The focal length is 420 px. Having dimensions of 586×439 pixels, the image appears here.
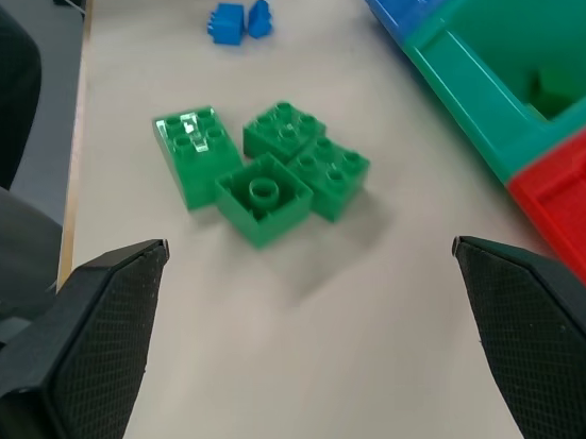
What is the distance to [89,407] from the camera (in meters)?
0.06

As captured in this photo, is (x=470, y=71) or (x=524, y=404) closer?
(x=524, y=404)

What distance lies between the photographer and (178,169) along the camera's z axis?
0.634 feet

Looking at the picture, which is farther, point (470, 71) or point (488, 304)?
point (470, 71)

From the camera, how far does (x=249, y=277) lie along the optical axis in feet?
0.61

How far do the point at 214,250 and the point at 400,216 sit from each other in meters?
0.09

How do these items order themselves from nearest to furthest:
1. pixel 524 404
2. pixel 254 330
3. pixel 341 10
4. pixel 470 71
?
pixel 524 404 < pixel 254 330 < pixel 470 71 < pixel 341 10

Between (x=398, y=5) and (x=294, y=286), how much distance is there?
194mm

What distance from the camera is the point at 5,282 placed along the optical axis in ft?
1.22

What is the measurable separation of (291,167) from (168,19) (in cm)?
18.6

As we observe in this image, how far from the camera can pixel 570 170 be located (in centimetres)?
17.5

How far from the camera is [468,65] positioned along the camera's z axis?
22.4cm

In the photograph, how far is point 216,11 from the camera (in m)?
0.29

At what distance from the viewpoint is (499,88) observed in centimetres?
21.1

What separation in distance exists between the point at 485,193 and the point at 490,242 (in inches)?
5.53

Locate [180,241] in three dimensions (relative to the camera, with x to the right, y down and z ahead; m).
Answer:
(-0.052, 0.010, 0.196)

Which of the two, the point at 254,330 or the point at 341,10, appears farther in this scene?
the point at 341,10

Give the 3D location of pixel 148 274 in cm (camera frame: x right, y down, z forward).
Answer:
(-3.1, 1.2, 9.1)

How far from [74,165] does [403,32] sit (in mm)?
202

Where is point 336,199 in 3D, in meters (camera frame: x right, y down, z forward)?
(0.020, -0.009, 0.192)

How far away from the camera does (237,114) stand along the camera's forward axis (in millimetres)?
253

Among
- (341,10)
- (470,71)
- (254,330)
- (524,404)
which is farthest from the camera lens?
(341,10)

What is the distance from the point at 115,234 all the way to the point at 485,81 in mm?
199
